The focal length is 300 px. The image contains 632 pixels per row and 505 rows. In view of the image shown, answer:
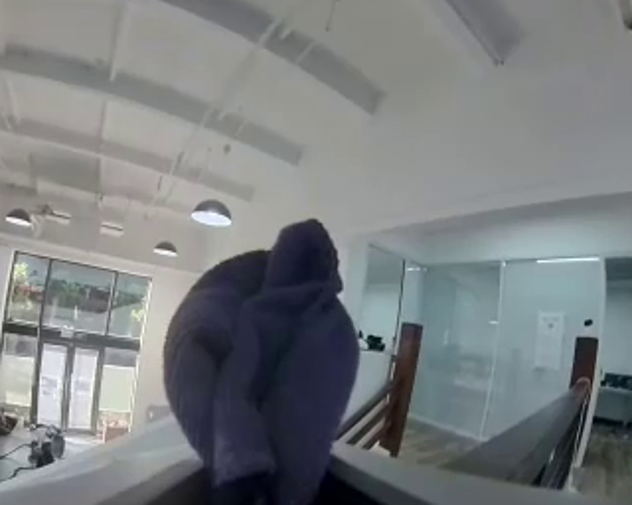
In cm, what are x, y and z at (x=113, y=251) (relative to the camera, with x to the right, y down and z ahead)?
(-343.6, -12.0, 443.0)

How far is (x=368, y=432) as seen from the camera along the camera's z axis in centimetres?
166.3

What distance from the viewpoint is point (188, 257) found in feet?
17.333

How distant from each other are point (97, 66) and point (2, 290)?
13.549 ft

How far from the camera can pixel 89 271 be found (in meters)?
4.377

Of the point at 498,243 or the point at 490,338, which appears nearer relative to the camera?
the point at 498,243

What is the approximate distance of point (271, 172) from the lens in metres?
3.759

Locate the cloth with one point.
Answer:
(267, 360)

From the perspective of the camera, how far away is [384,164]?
8.036 ft

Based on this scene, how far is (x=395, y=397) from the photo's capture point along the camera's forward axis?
179.6cm

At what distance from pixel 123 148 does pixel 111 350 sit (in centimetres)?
366.4

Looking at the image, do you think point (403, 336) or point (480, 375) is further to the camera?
point (480, 375)

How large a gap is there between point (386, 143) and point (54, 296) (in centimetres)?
548.4

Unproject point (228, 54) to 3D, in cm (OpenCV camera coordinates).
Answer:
(-62.5, -158.5, 212.9)

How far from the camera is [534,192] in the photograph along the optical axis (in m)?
1.553

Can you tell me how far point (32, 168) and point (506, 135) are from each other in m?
5.320

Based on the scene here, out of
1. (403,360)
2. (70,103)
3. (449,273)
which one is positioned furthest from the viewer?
(449,273)

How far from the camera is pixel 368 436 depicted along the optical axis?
1.662 metres
